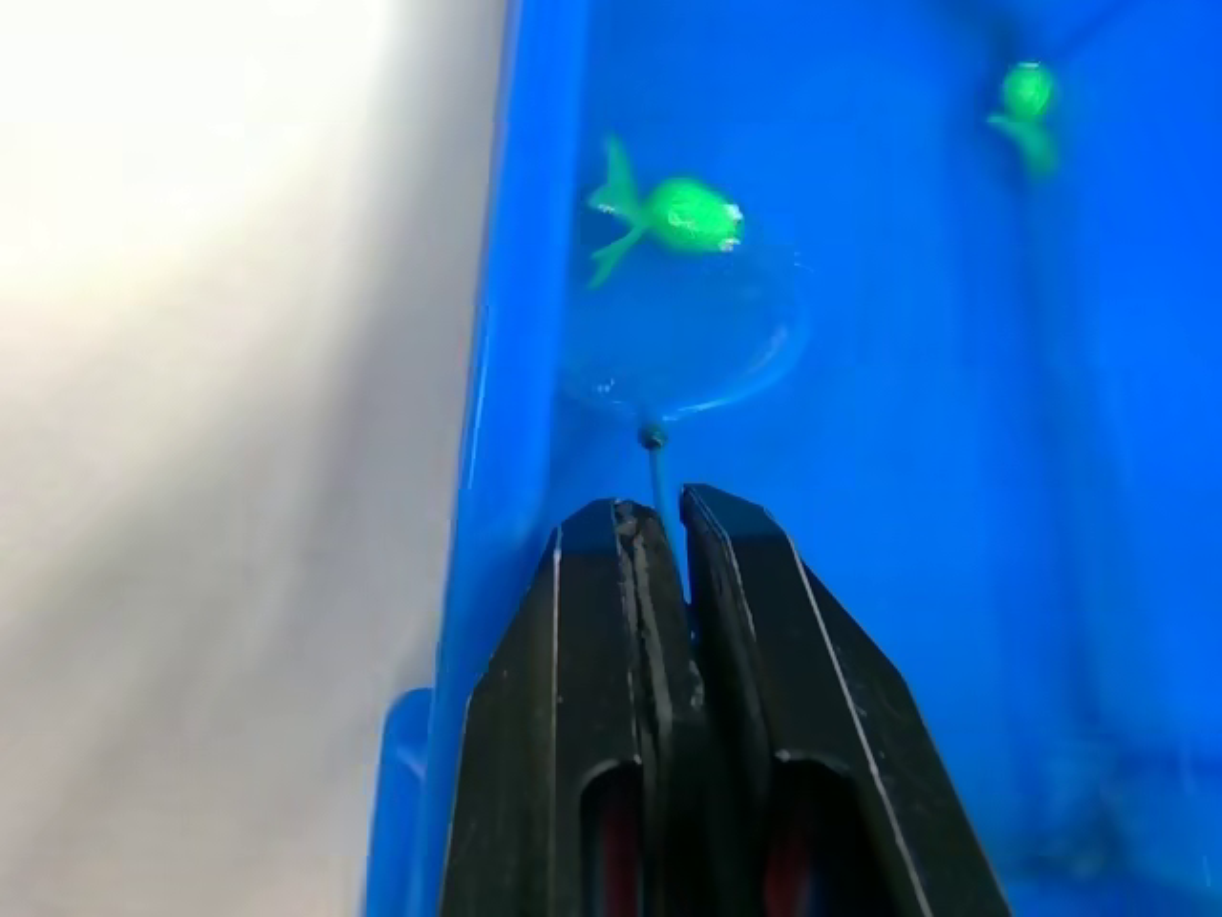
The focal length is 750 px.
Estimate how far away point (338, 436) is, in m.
0.144
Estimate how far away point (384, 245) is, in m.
0.155
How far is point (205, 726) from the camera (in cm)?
12.4
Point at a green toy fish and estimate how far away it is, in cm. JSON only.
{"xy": [684, 214], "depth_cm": 15.5}
